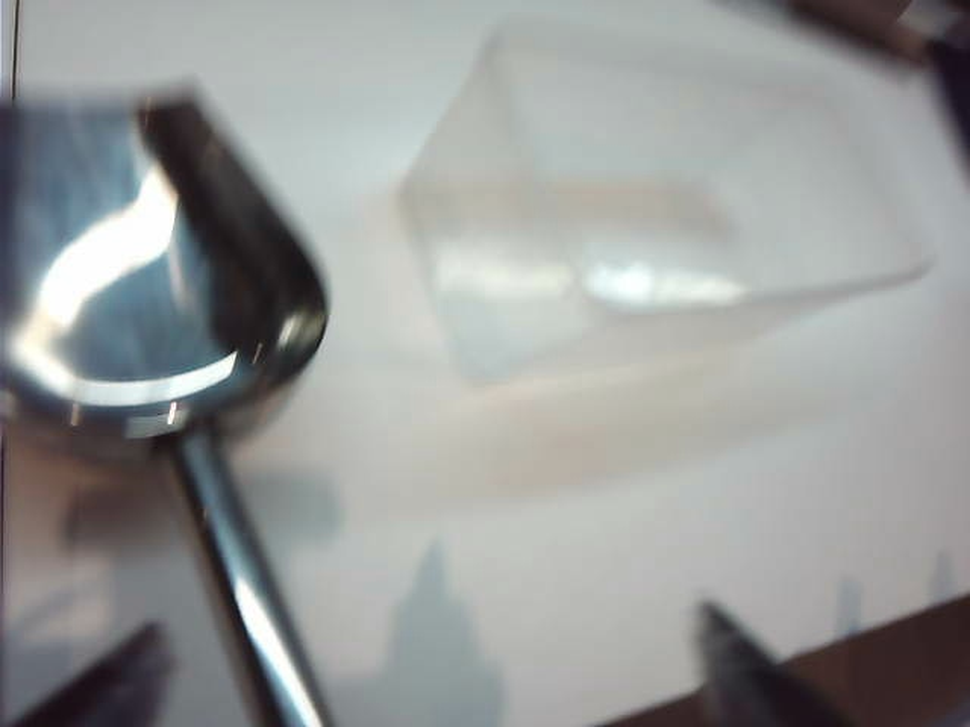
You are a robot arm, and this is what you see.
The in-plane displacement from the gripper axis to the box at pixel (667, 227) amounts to 12.2 centimetres to the right and 6.8 centimetres down.
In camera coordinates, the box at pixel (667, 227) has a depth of 47.4 centimetres.
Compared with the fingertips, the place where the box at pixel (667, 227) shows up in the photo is higher.
